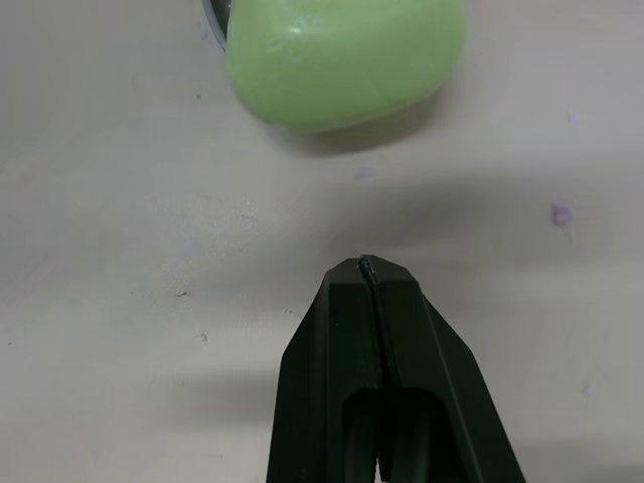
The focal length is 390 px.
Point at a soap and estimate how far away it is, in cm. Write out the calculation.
Location: (342, 55)
Edges: (227, 66), (453, 66)
Size in pixels = 453 − 227 = 226 px
Physical size ≈ 4.7 cm
Depth = focal length × physical size / size in pixels = 390 × 4.7 / 226 = 8.1 cm
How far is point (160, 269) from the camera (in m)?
0.111
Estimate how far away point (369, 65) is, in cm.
7.6
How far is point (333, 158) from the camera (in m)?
0.109
